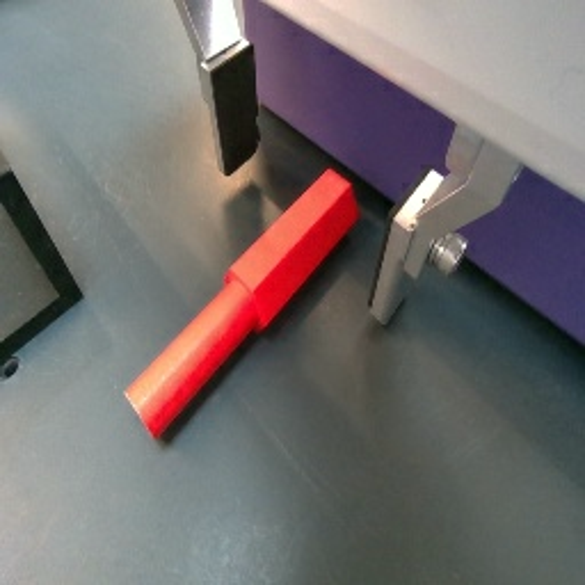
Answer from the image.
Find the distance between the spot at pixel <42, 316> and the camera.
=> 13.4 cm
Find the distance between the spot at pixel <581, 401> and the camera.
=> 12.1 cm
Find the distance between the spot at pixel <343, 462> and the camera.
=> 11.3 cm
